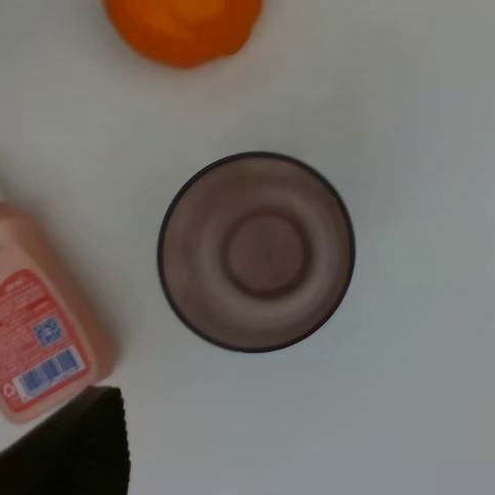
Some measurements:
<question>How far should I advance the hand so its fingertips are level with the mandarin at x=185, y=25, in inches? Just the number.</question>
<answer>7.3</answer>
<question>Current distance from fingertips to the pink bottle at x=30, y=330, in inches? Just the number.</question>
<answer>8.0</answer>
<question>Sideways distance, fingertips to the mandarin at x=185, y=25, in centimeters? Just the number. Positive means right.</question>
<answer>-5.5</answer>
